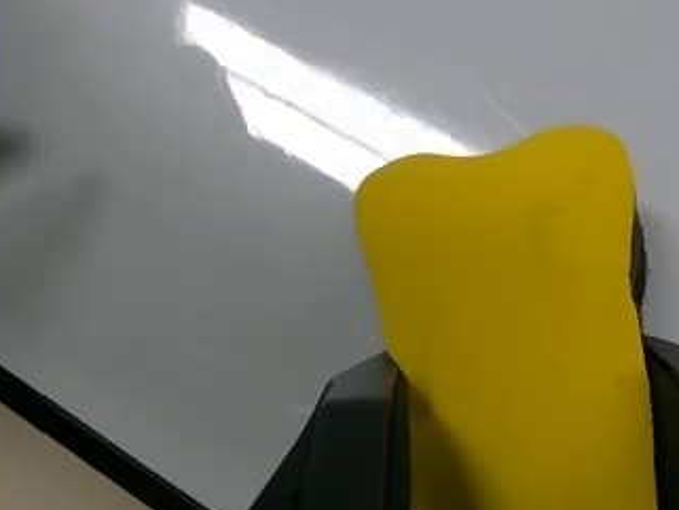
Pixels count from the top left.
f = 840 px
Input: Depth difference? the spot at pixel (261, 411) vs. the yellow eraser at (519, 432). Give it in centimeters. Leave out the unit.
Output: 3.3
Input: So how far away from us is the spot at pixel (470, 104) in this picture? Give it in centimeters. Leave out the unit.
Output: 12.2
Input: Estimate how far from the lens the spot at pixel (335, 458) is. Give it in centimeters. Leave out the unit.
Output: 7.5
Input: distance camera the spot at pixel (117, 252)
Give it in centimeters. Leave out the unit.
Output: 13.0
